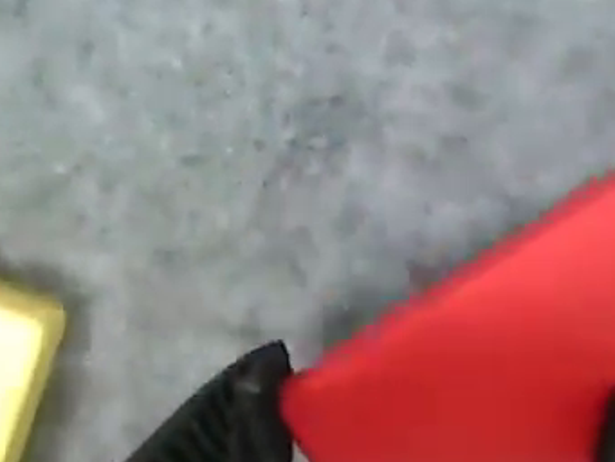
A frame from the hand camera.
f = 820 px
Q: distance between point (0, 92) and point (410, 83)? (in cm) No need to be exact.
7 cm
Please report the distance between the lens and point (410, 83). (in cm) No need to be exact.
13 cm
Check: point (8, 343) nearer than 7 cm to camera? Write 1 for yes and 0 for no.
0
